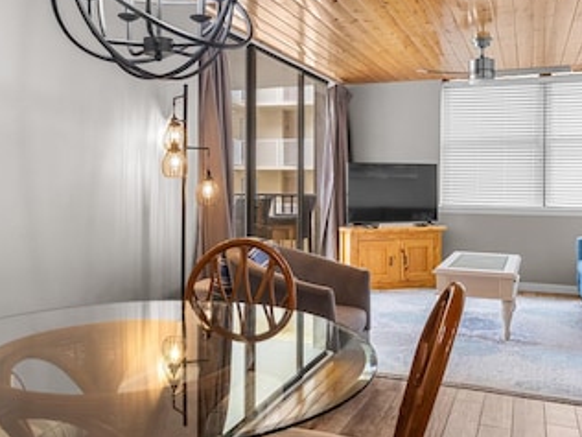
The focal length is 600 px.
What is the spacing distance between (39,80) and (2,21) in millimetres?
294

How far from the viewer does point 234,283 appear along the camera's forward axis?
106 inches

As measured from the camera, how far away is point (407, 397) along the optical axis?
152 centimetres

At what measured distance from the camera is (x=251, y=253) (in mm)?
3896

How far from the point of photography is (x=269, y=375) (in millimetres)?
1602

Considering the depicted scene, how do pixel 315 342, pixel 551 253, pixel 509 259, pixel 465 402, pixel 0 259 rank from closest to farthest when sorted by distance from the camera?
pixel 315 342
pixel 0 259
pixel 465 402
pixel 509 259
pixel 551 253

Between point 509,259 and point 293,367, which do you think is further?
point 509,259

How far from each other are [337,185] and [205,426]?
5.75 meters

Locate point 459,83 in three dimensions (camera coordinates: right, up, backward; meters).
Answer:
(1.96, 1.57, -6.96)

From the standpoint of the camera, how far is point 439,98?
705cm

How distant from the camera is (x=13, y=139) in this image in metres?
2.54

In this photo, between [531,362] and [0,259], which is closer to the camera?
[0,259]

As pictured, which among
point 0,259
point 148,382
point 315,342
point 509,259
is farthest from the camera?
point 509,259

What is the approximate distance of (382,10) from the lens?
4.06 meters

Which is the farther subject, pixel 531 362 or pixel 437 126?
pixel 437 126

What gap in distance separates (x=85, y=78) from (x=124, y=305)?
120cm

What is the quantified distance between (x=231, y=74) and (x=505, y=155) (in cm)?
371

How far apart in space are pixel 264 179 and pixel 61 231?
9.29ft

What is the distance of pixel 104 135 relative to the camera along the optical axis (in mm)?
3060

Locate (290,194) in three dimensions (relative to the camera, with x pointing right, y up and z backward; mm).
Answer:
(-14, 248, -5989)

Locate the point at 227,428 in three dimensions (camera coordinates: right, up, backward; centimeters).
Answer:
(-13, -42, -124)

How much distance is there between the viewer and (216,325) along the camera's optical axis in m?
2.16

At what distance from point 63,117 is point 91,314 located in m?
1.05
